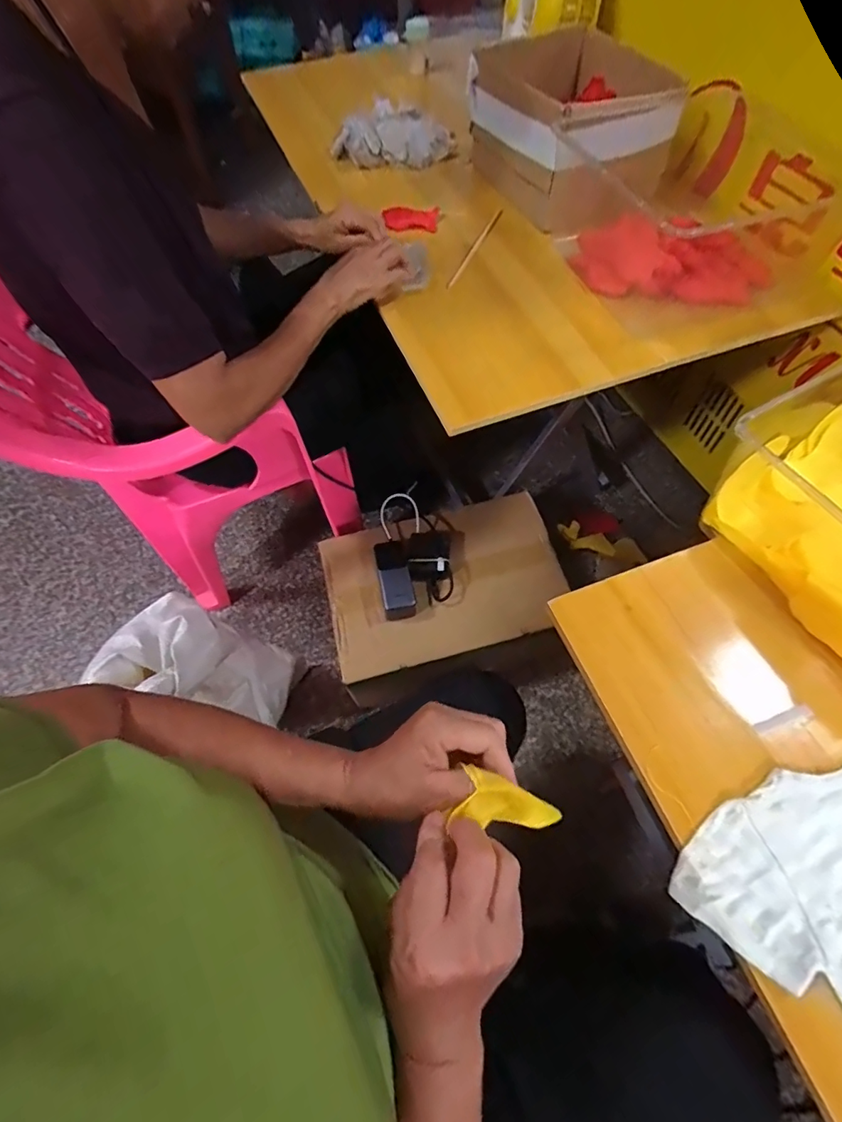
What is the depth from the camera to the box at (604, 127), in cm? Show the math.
Edges: (469, 107), (684, 107)
True size across the view ~ 34.6 cm
Size in the image = 684 - 469 = 215 px
Focal length ~ 490 px
Depth = focal length * true size / size in the image = 490 * 34.6 / 215 = 78.9 cm
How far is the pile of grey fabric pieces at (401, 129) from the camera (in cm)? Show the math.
Edges: (332, 144), (457, 147)
True size across the view ~ 23.8 cm
Size in the image = sqrt((457 - 332)**2 + (147 - 144)**2) = 125 px
Depth = focal length * true size / size in the image = 490 * 23.8 / 125 = 93.3 cm
